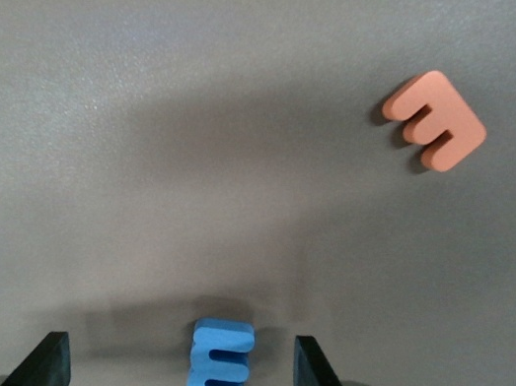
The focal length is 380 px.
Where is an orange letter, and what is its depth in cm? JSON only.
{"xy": [443, 121], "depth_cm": 12.9}
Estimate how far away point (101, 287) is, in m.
0.155
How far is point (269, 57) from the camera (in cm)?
13.3
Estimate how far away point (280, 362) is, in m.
0.160
